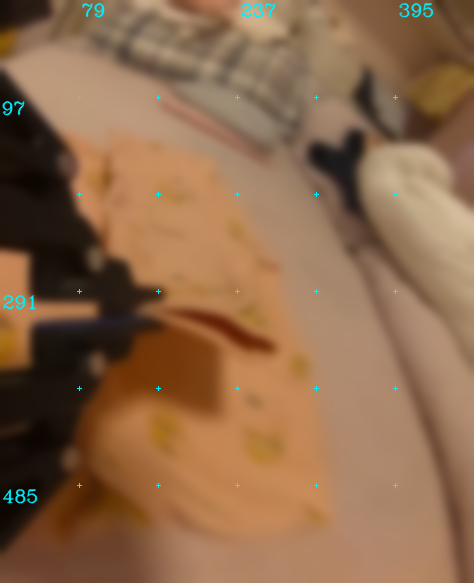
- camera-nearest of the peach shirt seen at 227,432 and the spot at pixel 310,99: The peach shirt seen at 227,432
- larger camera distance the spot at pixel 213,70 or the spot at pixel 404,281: The spot at pixel 213,70
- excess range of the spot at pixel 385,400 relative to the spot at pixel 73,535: 19.0 centimetres
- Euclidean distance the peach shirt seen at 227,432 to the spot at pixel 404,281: 34.4 centimetres
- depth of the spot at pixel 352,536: 14.6 centimetres
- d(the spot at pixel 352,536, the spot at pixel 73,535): 17.4 centimetres
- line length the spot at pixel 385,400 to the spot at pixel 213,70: 72.4 centimetres
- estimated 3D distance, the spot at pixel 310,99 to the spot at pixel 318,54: 26.9 centimetres
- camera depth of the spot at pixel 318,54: 78.6 centimetres
